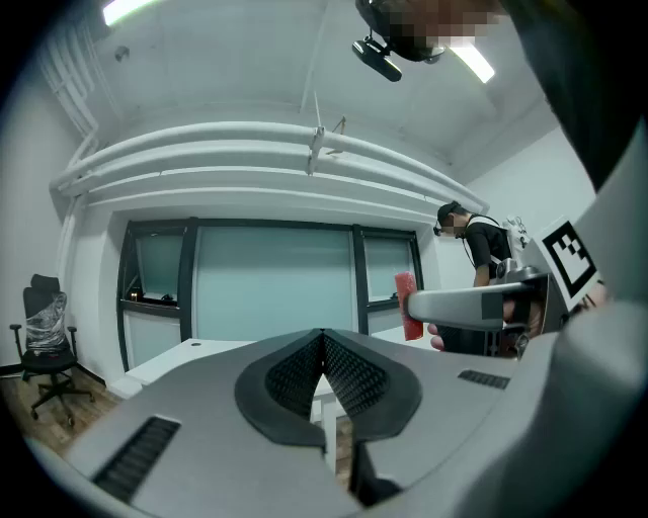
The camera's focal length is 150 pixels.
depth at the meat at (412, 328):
0.119 m
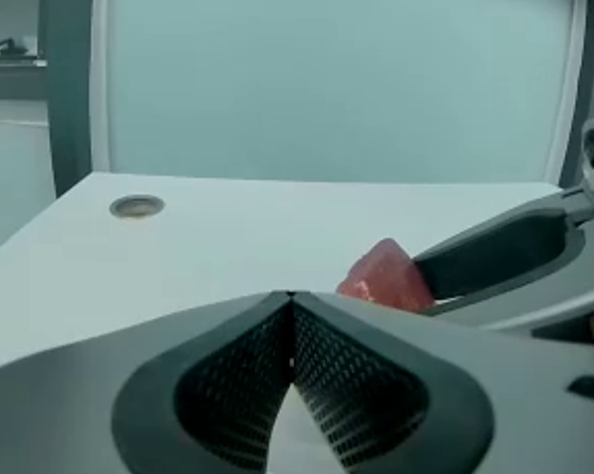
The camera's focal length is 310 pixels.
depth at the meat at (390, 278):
0.154 m
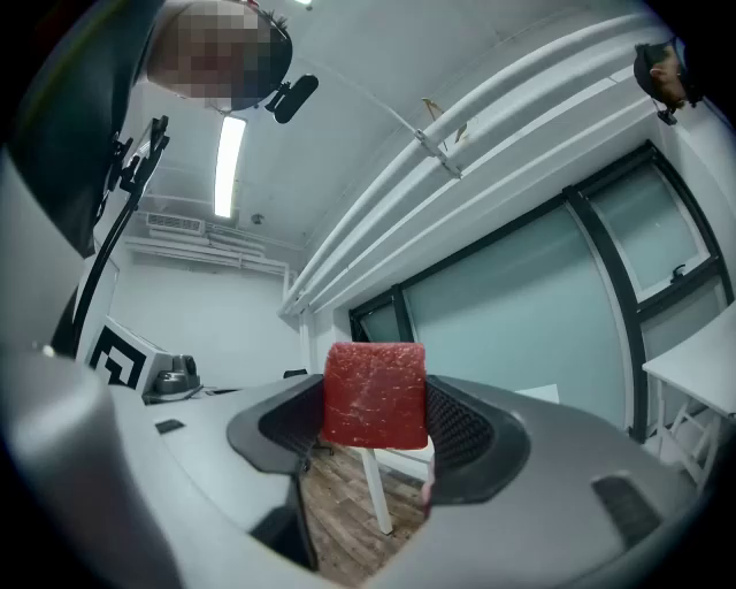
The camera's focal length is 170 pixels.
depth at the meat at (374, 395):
0.100 m
